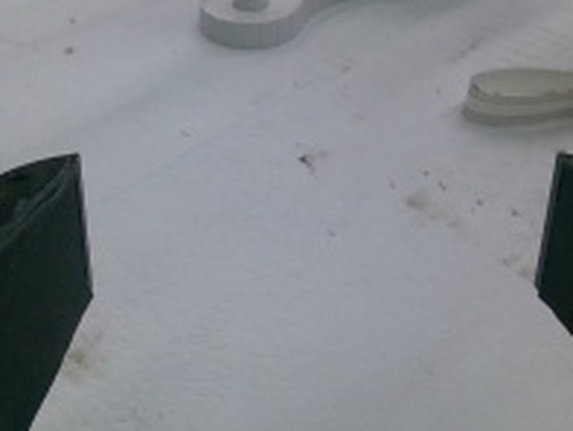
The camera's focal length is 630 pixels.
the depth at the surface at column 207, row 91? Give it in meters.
roughly 0.315 meters
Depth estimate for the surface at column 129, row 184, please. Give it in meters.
roughly 0.267 meters
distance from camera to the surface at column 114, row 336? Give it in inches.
roughly 8.5 inches
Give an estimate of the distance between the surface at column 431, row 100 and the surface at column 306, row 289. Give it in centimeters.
roughly 13.3 centimeters
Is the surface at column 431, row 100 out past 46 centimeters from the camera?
no
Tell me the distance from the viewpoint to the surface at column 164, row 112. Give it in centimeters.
roughly 30.3 centimeters
